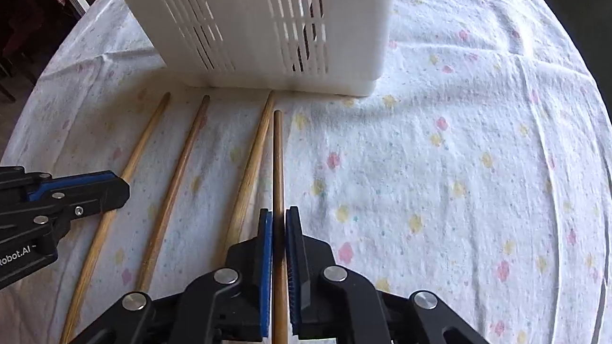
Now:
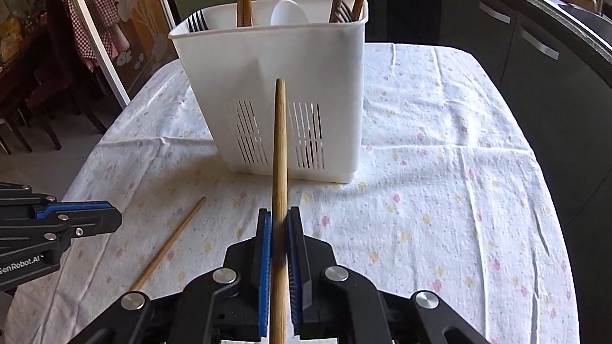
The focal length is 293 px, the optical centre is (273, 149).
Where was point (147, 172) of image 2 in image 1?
[84, 102]
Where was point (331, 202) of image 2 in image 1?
[341, 127]
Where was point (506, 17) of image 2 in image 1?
out of view
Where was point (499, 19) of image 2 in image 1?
out of view
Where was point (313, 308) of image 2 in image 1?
on the gripper
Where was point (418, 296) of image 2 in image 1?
on the gripper
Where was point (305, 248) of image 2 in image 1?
on the gripper
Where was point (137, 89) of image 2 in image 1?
hidden
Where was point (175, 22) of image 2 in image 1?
out of view
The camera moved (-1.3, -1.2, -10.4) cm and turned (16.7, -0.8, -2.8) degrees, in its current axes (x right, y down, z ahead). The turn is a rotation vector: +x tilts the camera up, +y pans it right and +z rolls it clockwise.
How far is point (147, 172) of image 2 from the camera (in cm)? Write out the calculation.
Same point in image 1: (84, 102)
Lens distortion: too large to triangulate
Depth ≈ 33.1 cm
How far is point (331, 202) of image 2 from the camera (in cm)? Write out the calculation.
Same point in image 1: (341, 127)
Lens distortion: small
Without the rotation = (341, 127) rotated by (-16.7, 0.8, 2.8) degrees = (346, 217)
Disparity in x = 346 - 331 = 15 px
Pixels from centre = 346 - 273 = 73 px
Depth = (focal length × move right - pixels from centre × move ahead) / disparity = (293 × (-1.3) - 73 × (-10.4)) / 15 = (-380.9 - (-759.2)) / 15 = 378.3 / 15 = 25.2 cm
